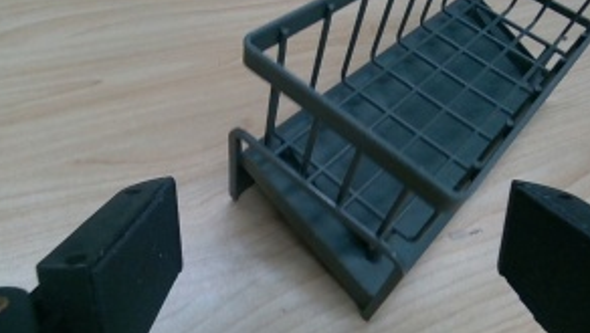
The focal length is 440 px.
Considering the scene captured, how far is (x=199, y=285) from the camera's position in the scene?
0.205 meters

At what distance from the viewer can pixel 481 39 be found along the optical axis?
325 millimetres

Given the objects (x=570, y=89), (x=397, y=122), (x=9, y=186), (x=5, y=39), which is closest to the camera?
(x=9, y=186)

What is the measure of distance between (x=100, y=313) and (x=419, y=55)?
27.5cm

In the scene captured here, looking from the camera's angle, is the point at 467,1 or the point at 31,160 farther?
the point at 467,1

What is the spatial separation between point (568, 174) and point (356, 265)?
177mm

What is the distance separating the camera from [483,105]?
0.284 m

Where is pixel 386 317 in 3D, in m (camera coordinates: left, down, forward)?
(-0.045, 0.074, 0.211)

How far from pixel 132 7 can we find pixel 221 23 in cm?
6.4

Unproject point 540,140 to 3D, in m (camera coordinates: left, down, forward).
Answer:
(-0.168, -0.018, 0.298)

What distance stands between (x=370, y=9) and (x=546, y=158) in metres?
0.176

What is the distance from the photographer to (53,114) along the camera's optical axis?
0.251 meters

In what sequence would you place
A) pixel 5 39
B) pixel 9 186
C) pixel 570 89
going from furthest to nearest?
pixel 570 89 → pixel 5 39 → pixel 9 186

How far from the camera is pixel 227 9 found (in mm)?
331

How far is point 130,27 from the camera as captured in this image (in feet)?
0.996

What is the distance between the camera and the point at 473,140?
25.7 cm

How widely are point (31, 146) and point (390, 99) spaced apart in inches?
8.17

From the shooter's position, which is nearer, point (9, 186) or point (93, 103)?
point (9, 186)

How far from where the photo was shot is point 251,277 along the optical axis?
0.212m

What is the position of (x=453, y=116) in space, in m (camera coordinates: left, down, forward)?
(-0.093, -0.029, 0.256)

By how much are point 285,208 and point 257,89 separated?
0.104 m

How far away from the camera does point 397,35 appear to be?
312mm

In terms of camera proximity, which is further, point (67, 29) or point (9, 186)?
point (67, 29)
